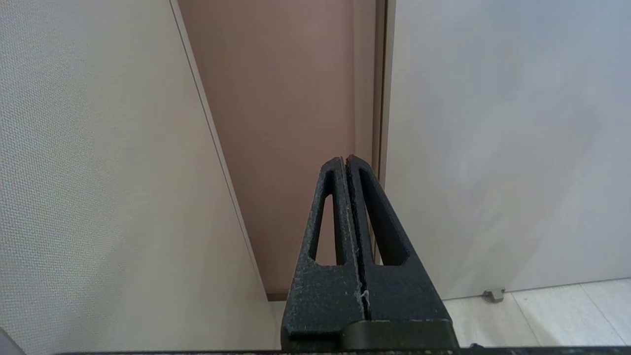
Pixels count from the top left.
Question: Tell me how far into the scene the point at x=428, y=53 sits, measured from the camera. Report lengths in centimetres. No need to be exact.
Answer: Maybe 48 cm.

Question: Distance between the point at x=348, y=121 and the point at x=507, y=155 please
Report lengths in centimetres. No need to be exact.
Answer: It comes to 30 cm.

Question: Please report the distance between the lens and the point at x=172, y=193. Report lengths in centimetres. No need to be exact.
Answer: That's 35 cm.

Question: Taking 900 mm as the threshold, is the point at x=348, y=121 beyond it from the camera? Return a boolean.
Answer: false

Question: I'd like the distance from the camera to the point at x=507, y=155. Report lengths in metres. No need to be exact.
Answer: About 0.60 m.

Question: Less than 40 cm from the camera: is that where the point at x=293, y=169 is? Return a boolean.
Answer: false

